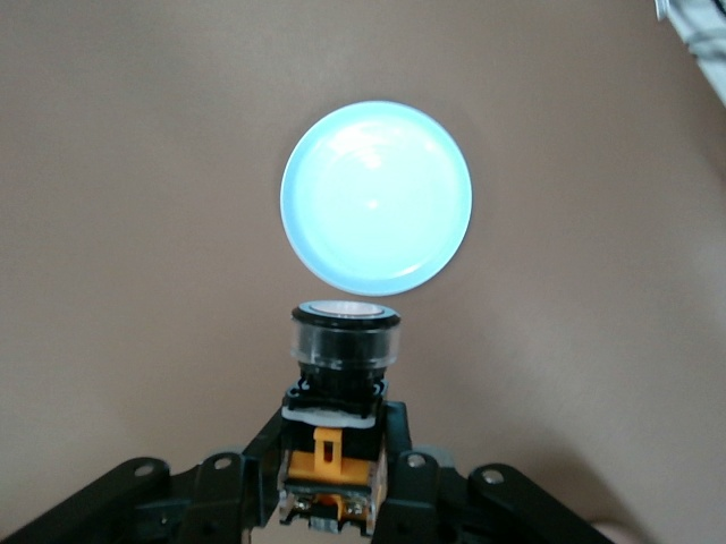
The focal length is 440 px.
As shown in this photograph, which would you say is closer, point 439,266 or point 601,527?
point 439,266

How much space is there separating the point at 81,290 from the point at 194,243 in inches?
5.48

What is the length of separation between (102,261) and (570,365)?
1.675 ft

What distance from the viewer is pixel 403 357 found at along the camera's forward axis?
471mm

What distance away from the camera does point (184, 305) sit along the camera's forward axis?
471mm

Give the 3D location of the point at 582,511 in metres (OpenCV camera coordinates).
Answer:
(0.243, 0.264, 0.490)

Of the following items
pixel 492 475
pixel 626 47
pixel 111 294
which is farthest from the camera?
pixel 111 294

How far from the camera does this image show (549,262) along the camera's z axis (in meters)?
0.448

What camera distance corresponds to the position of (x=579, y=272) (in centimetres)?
44.9

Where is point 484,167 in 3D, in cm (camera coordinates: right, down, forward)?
(11.8, -10.9, 43.7)

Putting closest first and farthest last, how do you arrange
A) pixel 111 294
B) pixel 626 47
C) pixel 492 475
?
1. pixel 492 475
2. pixel 626 47
3. pixel 111 294

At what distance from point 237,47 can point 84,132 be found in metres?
0.181

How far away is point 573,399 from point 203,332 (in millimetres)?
405

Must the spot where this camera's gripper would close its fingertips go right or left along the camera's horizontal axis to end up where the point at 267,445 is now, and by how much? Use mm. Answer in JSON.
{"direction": "left", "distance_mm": 19}

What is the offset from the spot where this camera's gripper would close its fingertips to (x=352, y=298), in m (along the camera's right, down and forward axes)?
(-0.005, -0.039, 0.300)

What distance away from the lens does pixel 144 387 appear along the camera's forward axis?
19.20 inches

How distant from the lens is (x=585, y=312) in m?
0.455

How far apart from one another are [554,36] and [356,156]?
21.9 cm

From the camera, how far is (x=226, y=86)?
17.08 inches

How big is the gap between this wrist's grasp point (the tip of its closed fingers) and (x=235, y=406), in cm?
36.0

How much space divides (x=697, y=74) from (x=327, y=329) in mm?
477

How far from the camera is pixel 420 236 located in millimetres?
444

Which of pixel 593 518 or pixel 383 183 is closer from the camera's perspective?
pixel 383 183

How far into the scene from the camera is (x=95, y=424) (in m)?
0.497

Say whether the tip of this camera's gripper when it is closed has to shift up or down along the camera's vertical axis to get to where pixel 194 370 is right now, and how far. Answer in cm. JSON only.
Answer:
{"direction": "down", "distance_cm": 4.0}

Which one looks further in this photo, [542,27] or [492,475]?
[542,27]

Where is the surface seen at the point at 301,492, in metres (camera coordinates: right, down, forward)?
(-0.020, 0.067, 0.136)
